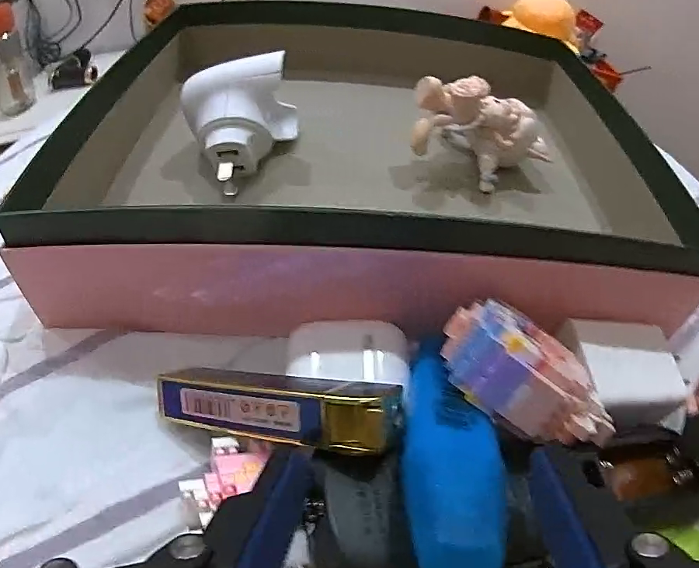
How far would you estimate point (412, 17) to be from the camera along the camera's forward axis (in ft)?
0.969

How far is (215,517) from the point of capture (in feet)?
0.265

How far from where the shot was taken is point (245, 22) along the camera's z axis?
29.5 cm

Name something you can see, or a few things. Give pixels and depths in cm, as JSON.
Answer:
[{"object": "dark grey roll", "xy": [359, 521], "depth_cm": 11.0}, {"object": "white plug adapter", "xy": [234, 116], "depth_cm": 21.1}, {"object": "doll figurine", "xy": [480, 124], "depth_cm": 22.7}, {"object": "pink brick toy", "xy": [523, 377], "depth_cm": 12.0}, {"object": "blue cylinder", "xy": [453, 478], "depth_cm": 10.2}]

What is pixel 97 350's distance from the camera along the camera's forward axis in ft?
0.545

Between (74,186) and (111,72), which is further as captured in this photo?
(111,72)

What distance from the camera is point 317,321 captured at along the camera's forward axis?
6.61 inches

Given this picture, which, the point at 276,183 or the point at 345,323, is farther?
the point at 276,183

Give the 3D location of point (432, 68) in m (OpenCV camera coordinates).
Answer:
(0.055, -0.156, 0.316)

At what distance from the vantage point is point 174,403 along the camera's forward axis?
0.141 m

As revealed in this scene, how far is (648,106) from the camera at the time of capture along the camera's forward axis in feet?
3.850

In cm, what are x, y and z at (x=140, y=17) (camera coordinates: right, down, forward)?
(-53.6, -66.3, 97.5)

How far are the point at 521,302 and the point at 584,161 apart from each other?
0.155 metres

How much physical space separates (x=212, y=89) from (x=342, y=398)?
0.167 meters

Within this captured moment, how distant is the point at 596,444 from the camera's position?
132 mm

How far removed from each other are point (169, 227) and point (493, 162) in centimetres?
16.9

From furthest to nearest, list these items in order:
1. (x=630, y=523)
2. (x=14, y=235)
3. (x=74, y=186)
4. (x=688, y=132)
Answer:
(x=688, y=132) > (x=74, y=186) > (x=14, y=235) > (x=630, y=523)

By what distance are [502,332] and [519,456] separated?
0.123 ft
